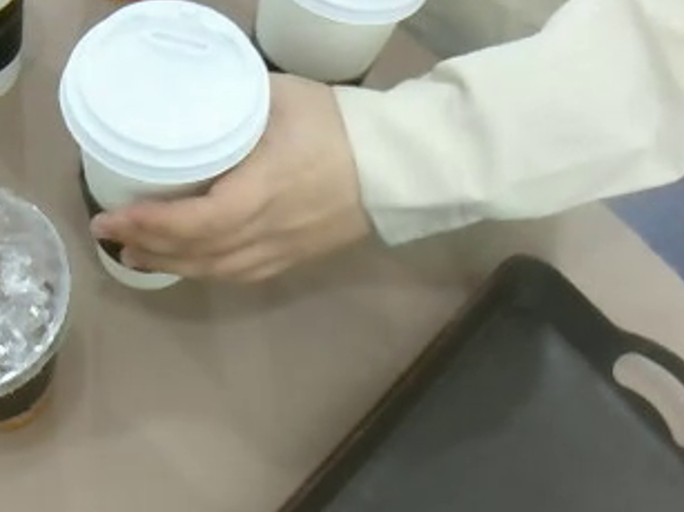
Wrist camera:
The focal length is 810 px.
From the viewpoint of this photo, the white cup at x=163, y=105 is 324 mm away.
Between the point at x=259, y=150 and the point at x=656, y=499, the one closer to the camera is the point at x=259, y=150.
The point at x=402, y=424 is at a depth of 465 mm.
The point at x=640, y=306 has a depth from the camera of 556 mm.
